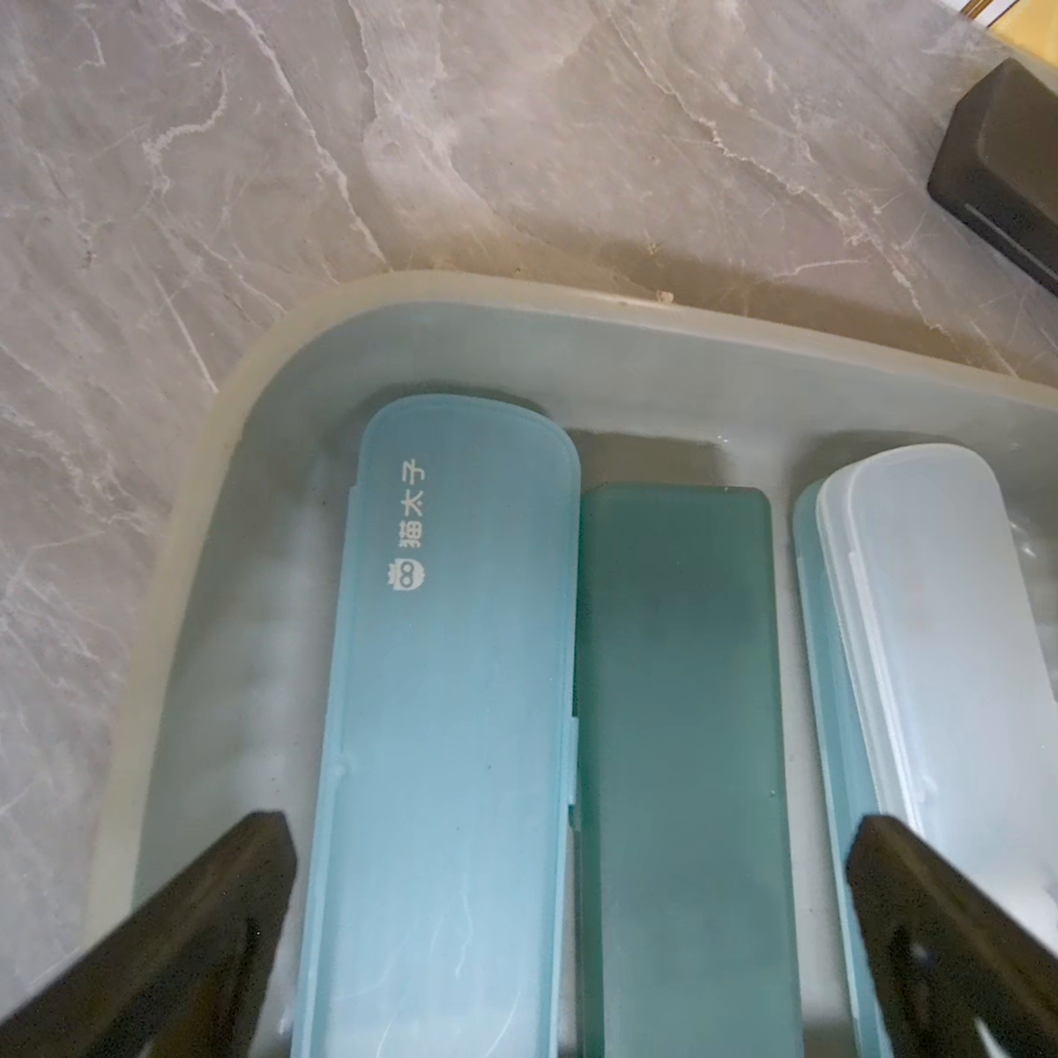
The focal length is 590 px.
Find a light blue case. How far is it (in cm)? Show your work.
Position in the image: (446, 758)
Endpoints: (325, 723), (575, 740)
Size in the image = √((575 - 325)² + (740 - 723)²) = 251 px
True size ≈ 7.6 cm
Distance from the camera = focal length × true size / size in the image = 590 × 7.6 / 251 = 17.9 cm
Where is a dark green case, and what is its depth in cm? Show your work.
Position in the image: (688, 916)
Endpoints: (578, 772), (783, 770)
Size in the image = √((783 - 578)² + (772 - 770)²) = 205 px
True size ≈ 7.1 cm
Distance from the camera = focal length × true size / size in the image = 590 × 7.1 / 205 = 20.4 cm
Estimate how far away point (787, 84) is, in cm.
28.6
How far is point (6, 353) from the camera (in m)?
0.185
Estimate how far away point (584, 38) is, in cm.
25.9
